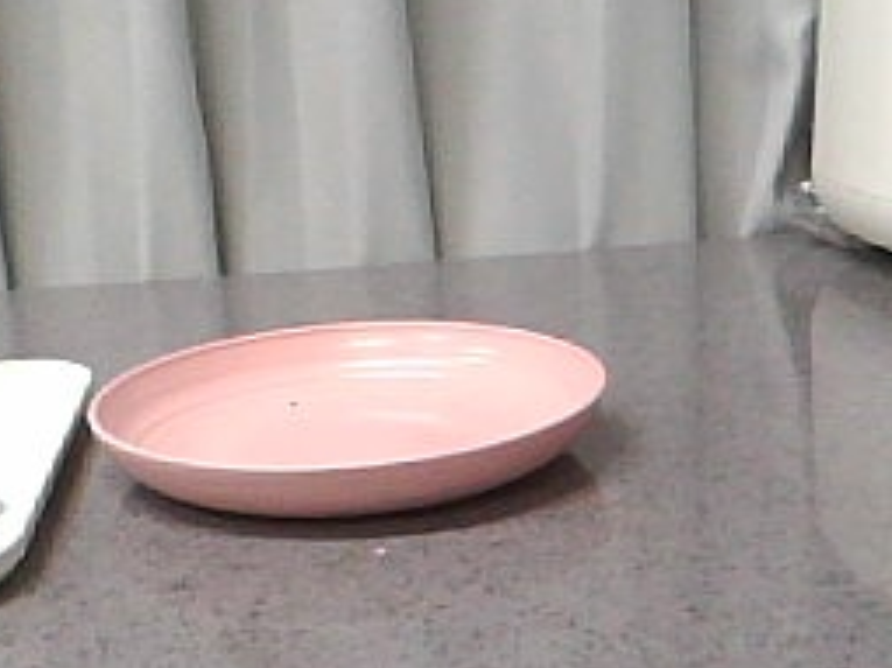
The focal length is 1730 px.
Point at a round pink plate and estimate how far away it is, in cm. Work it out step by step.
Location: (327, 417)
Endpoints: (89, 419), (585, 419)
Apparent span = 585 - 89 = 496 px
True span ~ 19.1 cm
Distance = focal length * true span / apparent span = 1730 * 19.1 / 496 = 66.6 cm
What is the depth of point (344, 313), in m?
0.925
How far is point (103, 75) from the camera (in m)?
1.018
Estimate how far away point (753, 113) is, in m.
1.024
